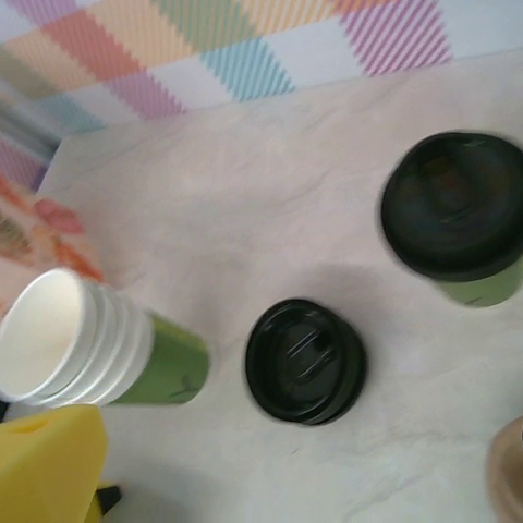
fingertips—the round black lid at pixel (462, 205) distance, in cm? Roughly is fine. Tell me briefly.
Straight-line range from the fingertips to the round black lid at pixel (462, 205): 16 centimetres.
